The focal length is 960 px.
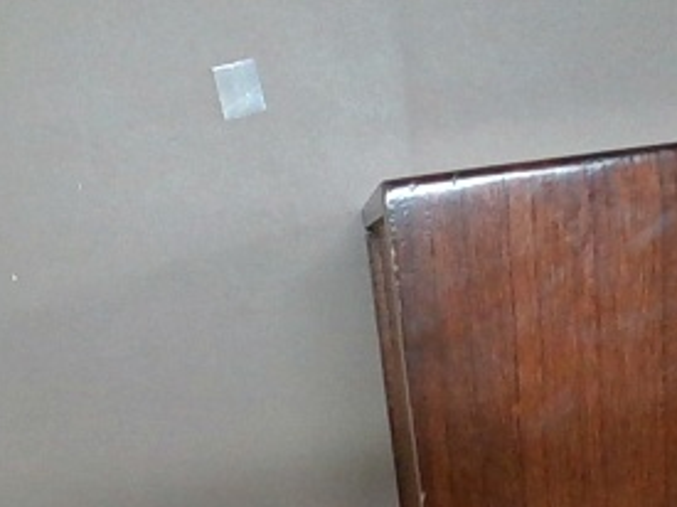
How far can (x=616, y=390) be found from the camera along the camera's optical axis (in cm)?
33.8

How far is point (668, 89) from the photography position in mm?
550

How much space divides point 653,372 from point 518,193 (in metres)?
0.080

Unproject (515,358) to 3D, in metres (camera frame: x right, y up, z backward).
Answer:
(0.062, -0.037, -0.337)

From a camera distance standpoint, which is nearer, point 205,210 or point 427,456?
point 427,456

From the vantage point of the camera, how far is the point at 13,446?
1.779 ft

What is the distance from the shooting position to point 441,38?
1.796 feet

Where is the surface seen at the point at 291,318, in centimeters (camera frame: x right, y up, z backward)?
(-2.7, -3.8, -54.6)

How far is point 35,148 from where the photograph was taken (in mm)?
543

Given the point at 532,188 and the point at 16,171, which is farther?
the point at 16,171

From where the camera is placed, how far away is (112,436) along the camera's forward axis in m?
0.543

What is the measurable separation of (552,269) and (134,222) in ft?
0.925

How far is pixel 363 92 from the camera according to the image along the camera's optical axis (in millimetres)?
547

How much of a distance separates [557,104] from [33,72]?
0.294m

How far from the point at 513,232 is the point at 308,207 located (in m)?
0.223

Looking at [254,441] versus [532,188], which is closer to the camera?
[532,188]

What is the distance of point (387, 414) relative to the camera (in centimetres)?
54.5

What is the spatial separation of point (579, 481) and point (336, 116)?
27.6cm

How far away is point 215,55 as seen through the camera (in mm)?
545

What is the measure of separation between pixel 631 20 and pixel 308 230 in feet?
0.699

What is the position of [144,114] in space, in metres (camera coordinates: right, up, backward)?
(-0.109, 0.077, -0.544)
